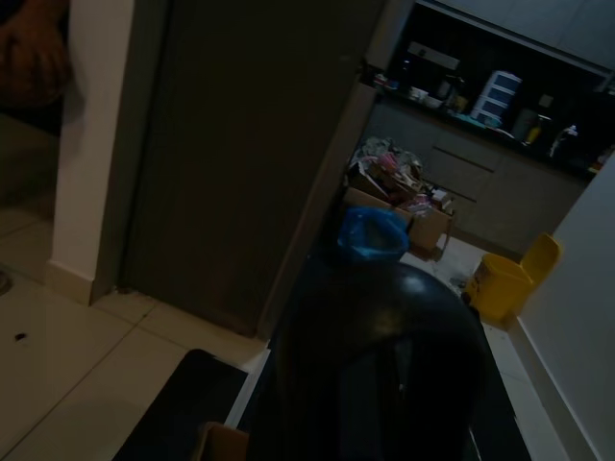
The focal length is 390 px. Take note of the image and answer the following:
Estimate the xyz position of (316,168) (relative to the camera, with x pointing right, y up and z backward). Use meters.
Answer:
(0.017, 0.159, -1.020)

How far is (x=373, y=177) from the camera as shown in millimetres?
2111

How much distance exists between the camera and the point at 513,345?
186.7cm

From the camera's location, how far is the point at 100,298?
1216mm

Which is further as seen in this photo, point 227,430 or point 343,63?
point 343,63

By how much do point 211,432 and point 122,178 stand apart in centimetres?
68.0

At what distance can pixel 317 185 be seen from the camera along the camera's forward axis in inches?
40.80

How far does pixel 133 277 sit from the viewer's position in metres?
1.26

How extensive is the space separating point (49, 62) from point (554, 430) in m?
1.91

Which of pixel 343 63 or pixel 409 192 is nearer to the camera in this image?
pixel 343 63

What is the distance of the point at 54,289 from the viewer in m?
1.18

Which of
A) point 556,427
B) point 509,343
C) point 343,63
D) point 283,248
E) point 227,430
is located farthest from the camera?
point 509,343

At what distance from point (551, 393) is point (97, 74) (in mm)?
1854

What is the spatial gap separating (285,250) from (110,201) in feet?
1.60

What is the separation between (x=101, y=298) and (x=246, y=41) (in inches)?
34.57

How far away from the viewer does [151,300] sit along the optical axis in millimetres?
1285

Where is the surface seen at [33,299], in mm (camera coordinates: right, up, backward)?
(-799, -202, -1128)

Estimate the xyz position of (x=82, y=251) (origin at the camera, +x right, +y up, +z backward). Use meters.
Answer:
(-0.644, -0.061, -1.103)

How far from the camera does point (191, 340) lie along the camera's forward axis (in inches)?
46.96

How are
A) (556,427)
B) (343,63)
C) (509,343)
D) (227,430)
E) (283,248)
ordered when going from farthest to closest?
1. (509,343)
2. (556,427)
3. (283,248)
4. (343,63)
5. (227,430)

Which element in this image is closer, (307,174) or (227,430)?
(227,430)

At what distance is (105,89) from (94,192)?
0.27m

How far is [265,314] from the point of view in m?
1.22
